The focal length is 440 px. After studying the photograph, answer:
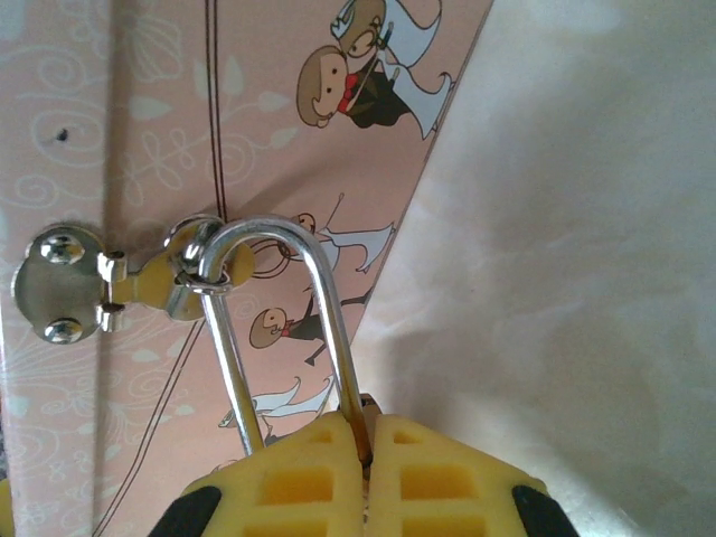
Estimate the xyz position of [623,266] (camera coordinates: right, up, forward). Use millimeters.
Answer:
(49, 1, 80)

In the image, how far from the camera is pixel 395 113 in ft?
0.34

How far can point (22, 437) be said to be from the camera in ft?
0.33

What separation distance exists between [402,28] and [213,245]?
0.06 metres

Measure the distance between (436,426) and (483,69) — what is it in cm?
8.9

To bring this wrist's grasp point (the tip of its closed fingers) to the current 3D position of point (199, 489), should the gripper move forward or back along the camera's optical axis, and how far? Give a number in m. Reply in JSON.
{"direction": "back", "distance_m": 0.030}

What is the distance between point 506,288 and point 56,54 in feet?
0.30

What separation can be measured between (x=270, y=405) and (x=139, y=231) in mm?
70

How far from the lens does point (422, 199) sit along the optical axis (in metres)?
0.11

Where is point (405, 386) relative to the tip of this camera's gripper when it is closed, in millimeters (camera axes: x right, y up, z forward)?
(13, 3, 32)

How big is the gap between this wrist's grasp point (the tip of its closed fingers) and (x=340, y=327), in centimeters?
2.4

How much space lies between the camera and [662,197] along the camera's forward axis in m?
0.07

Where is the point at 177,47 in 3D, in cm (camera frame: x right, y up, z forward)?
(-3.1, 3.9, 7.5)

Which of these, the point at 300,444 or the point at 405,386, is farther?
the point at 405,386

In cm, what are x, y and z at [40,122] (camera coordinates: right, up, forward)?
(-5.1, 2.4, 7.0)

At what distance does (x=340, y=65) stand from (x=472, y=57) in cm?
3.1

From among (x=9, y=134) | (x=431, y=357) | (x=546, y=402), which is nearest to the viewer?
(x=9, y=134)

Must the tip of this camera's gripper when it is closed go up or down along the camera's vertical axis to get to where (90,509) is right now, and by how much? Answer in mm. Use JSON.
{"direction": "down", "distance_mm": 31}

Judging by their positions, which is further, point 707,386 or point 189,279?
point 189,279

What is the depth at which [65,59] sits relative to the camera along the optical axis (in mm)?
67

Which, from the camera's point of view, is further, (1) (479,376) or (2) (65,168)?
(1) (479,376)

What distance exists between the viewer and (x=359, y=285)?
12.7cm

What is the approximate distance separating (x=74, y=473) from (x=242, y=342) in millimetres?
55

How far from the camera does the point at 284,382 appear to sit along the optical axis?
0.14 meters

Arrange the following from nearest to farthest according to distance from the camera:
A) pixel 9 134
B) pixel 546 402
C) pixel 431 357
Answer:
1. pixel 9 134
2. pixel 546 402
3. pixel 431 357

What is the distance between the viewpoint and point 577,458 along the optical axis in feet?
0.29

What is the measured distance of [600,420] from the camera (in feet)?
0.28
